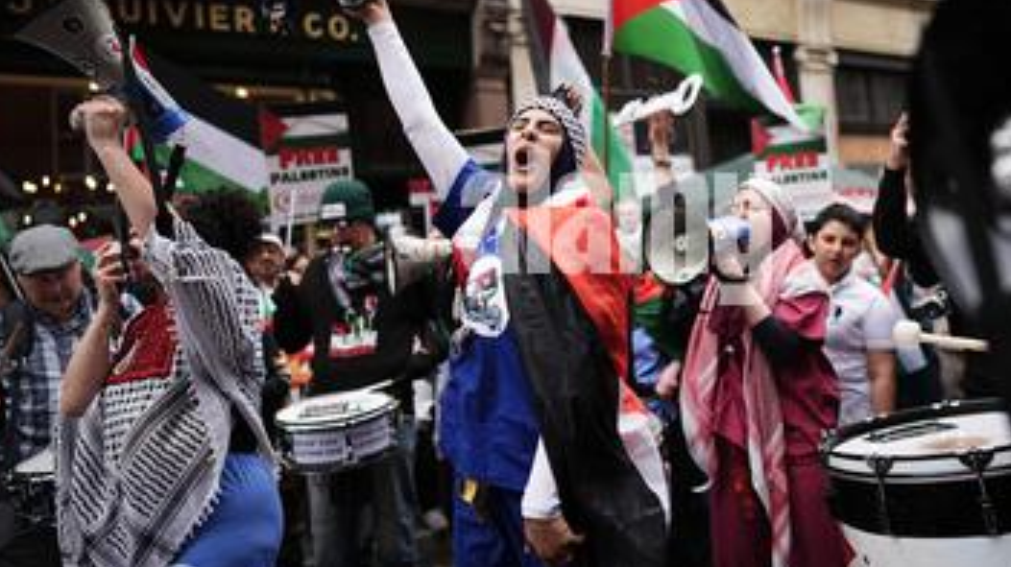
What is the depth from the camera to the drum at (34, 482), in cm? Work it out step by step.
Opposite edges: (43, 448), (43, 526)
True size parallel to the image plane ≈ 29.6 cm
Size in pixels = 526 - 448 = 78 px
Focal length ≈ 900 px
Depth = focal length × true size / size in pixels = 900 × 29.6 / 78 = 341.5 cm
